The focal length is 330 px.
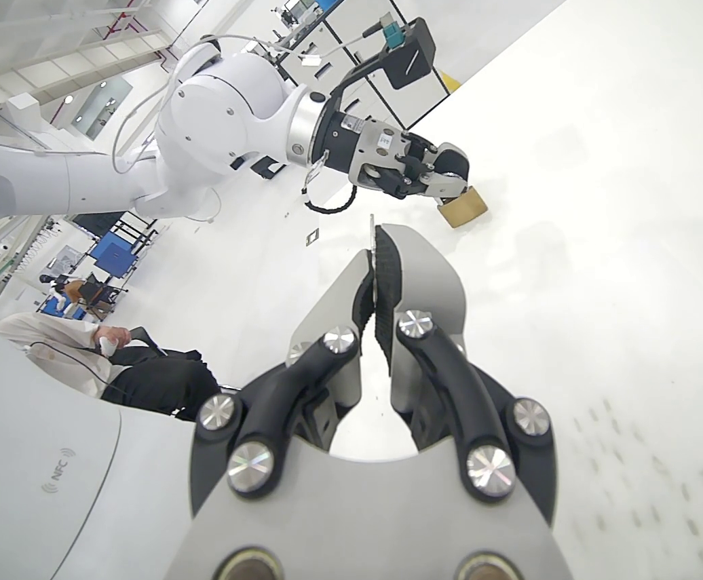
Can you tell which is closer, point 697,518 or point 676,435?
point 697,518

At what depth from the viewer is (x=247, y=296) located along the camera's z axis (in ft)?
9.28

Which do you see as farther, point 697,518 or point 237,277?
point 237,277

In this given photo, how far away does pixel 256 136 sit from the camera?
0.29m

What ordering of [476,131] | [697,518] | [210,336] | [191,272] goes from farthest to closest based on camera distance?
[191,272]
[210,336]
[476,131]
[697,518]

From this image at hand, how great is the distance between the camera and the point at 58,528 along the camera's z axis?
281mm

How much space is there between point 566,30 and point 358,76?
0.39 meters

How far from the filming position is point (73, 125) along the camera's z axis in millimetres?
5008

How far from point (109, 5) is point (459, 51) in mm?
6150

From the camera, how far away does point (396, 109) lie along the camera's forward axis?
2.06 metres

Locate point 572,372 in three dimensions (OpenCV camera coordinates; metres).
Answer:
(0.146, 0.055, 0.212)

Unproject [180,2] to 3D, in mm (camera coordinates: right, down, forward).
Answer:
(-2967, -4928, 4816)

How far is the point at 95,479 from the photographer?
0.32m

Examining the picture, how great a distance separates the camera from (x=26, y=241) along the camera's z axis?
4430 millimetres

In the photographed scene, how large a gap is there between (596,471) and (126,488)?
1.312 feet

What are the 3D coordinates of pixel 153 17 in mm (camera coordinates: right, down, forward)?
(-3502, -4727, 4919)

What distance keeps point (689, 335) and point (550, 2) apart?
3069mm

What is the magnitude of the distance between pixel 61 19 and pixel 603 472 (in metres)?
7.28

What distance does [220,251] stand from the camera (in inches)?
153.90

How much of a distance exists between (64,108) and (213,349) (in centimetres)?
546.2

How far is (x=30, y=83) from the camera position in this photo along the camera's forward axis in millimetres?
4065

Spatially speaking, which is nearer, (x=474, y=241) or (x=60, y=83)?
(x=474, y=241)

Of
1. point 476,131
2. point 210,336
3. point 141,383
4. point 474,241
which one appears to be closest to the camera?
point 474,241
